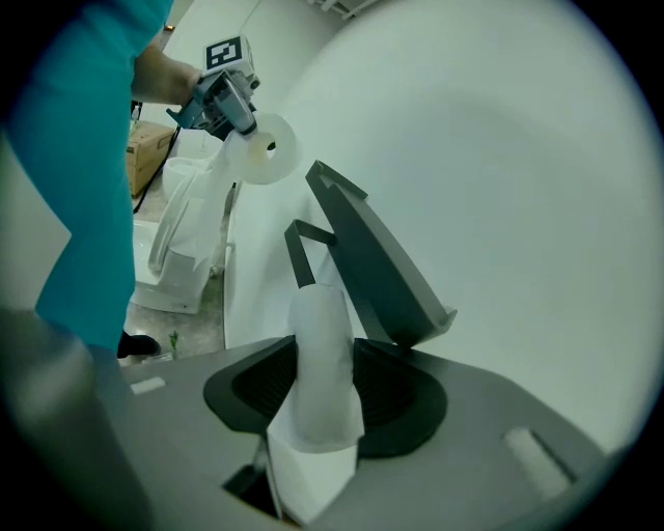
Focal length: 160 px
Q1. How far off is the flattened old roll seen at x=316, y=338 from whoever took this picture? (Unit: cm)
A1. Approximately 9.9cm.

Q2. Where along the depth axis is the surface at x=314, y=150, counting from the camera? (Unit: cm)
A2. Estimated at 34.7cm.

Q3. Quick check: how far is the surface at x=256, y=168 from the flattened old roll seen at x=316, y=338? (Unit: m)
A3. I get 0.218m.

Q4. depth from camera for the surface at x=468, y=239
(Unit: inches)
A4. About 4.5in.

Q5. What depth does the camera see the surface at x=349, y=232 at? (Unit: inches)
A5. 3.7in or so.

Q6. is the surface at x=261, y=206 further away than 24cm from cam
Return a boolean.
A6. true

